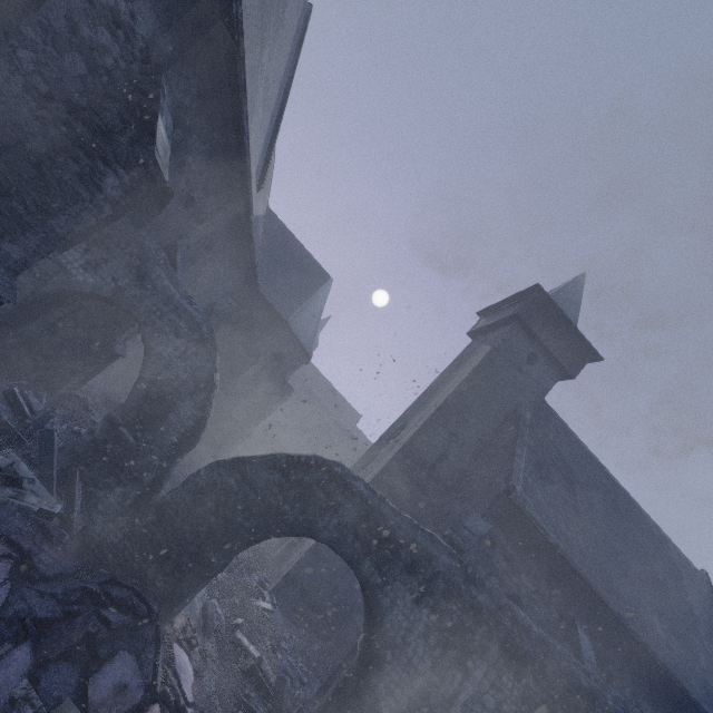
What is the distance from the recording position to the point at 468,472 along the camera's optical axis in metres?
13.2

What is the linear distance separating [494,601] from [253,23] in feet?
37.4

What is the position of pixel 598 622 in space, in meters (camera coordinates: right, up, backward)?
(7.41, -8.13, -10.91)

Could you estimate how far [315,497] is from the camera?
20.1 feet

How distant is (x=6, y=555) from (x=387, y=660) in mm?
5495

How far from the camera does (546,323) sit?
15.2 meters

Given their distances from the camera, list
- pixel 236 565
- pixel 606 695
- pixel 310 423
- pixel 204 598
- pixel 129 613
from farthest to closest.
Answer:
pixel 310 423 > pixel 236 565 > pixel 204 598 > pixel 606 695 > pixel 129 613

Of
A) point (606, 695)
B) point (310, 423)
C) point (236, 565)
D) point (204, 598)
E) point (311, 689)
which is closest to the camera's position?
point (606, 695)

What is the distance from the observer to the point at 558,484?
1309 centimetres

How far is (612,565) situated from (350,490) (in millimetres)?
11838

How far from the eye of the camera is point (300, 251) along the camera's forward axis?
22281 mm

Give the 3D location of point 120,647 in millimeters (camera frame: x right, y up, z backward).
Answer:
(-2763, -3416, -4180)

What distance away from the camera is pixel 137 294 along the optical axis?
7.53 metres

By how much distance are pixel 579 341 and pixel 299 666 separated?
15405 millimetres

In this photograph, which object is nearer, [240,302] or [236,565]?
[236,565]

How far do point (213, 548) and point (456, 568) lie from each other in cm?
417

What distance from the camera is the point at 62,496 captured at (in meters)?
6.17

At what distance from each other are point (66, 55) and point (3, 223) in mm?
2276

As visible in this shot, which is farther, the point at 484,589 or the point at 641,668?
the point at 641,668

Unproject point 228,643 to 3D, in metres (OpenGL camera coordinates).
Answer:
(-2.36, -5.32, -6.61)

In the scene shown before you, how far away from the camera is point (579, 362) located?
15352mm

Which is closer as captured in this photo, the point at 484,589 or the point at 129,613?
the point at 129,613

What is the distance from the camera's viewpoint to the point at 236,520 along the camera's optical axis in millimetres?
5844
